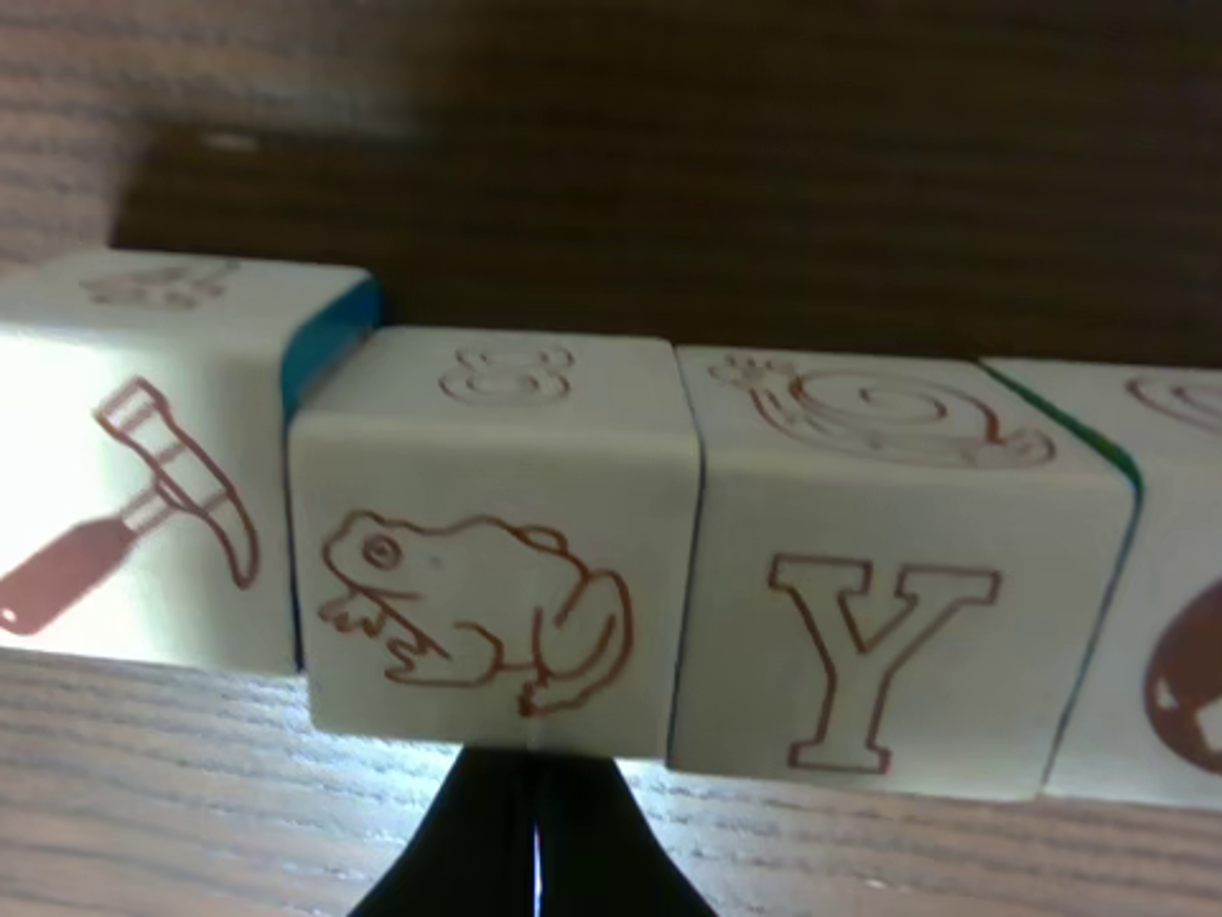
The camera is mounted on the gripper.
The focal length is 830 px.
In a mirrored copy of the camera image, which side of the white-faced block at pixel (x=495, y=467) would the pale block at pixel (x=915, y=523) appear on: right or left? left
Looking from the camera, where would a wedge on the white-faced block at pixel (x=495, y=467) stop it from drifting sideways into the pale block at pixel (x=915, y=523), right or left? right
